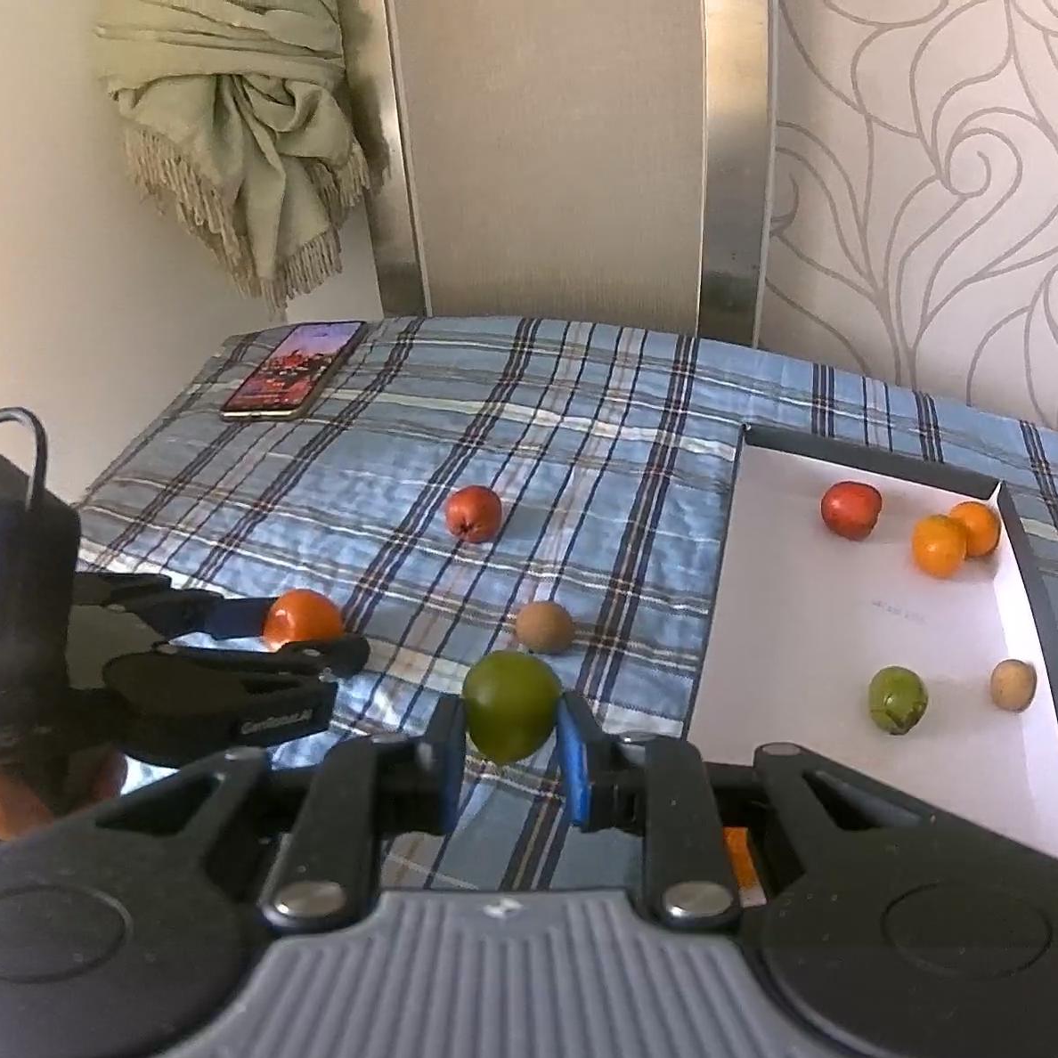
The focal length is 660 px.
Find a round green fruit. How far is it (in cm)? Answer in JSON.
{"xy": [509, 703], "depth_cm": 14.2}
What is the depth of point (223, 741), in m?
0.189
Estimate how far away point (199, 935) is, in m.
0.047
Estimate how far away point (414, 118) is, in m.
0.533
